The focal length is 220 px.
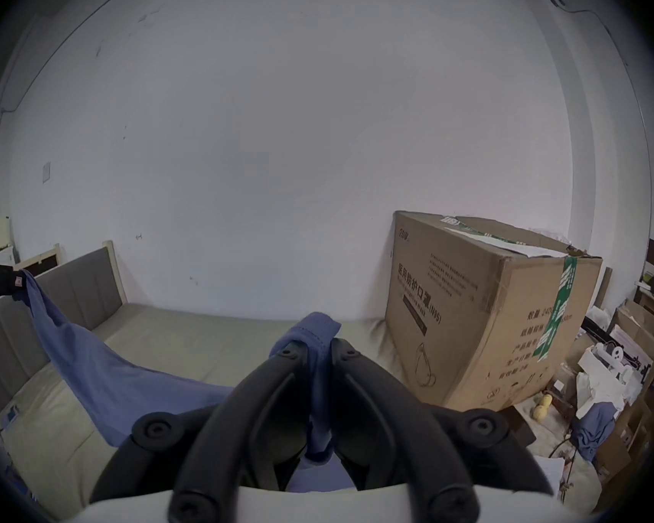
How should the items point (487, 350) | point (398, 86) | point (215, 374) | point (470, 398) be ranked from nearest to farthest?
point (487, 350) → point (470, 398) → point (215, 374) → point (398, 86)

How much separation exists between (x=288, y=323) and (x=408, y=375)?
561 millimetres

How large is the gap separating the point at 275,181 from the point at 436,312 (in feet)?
2.380

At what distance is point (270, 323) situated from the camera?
940 mm

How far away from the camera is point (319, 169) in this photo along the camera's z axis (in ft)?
2.624

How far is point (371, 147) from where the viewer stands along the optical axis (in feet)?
2.535

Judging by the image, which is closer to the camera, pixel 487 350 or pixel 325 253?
pixel 487 350

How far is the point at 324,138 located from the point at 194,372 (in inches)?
38.86

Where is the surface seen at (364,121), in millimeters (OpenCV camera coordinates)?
(154, -551, 735)

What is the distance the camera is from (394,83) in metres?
0.674

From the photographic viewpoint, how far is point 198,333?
0.810 m

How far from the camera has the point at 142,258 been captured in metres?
0.888

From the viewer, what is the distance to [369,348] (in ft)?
2.624

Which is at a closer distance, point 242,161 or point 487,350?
point 487,350

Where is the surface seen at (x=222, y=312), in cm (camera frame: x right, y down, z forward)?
(-51.9, 25.9, 98.7)

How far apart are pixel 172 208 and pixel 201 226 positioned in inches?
7.21

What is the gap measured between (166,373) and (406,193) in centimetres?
114.9

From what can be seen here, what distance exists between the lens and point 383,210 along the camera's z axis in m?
0.859

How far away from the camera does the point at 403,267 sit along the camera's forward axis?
0.789 metres

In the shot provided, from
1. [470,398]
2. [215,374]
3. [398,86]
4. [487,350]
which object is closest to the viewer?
[487,350]

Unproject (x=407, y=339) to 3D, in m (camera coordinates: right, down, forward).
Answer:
(0.280, 0.273, 0.699)

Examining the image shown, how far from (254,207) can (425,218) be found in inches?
26.04

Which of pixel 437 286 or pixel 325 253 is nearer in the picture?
pixel 437 286
